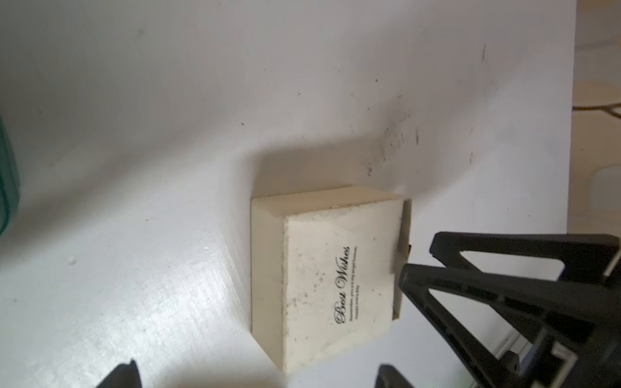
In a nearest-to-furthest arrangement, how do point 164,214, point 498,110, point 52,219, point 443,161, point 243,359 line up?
point 52,219 < point 164,214 < point 243,359 < point 443,161 < point 498,110

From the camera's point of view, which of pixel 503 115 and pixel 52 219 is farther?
pixel 503 115

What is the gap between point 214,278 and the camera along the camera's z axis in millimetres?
154

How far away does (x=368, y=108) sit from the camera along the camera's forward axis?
20.2 cm

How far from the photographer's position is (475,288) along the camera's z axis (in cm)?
16.9

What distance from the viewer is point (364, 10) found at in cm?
18.8

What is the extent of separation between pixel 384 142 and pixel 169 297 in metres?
0.156

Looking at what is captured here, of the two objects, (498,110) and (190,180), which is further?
(498,110)

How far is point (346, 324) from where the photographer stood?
0.176 metres

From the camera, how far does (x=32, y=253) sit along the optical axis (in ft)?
0.340

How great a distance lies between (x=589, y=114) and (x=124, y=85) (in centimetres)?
52.6

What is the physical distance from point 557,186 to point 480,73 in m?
0.215

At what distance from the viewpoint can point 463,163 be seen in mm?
281

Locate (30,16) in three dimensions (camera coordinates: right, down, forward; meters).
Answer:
(-0.096, -0.057, 0.094)

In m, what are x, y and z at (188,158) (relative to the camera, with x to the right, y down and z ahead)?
(-0.056, -0.015, 0.136)

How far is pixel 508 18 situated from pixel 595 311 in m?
0.232

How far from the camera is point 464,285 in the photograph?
0.171m

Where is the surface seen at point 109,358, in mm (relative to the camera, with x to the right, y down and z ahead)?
(-91, 70, 128)

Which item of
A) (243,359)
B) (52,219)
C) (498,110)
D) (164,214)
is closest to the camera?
(52,219)

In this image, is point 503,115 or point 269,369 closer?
point 269,369

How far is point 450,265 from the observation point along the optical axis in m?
0.209

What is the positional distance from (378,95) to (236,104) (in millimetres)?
98

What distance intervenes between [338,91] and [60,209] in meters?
0.148
